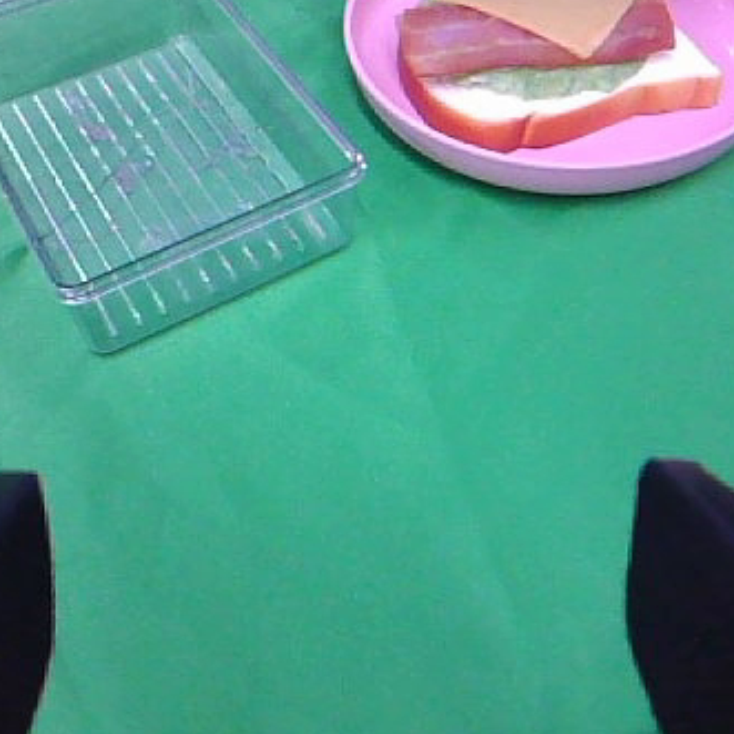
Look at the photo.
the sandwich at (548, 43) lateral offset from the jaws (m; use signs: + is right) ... +0.11
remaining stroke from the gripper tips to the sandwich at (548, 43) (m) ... 0.41
